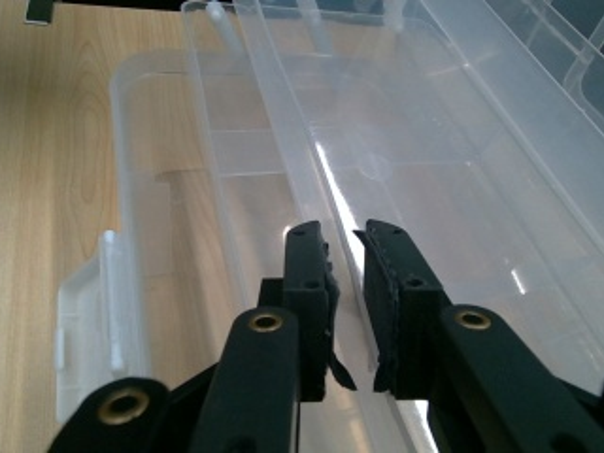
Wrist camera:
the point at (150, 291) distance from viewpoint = 27.0 cm
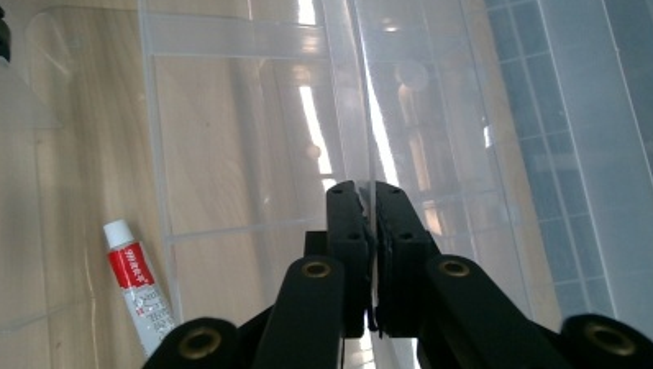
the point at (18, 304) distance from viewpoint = 22.4 cm
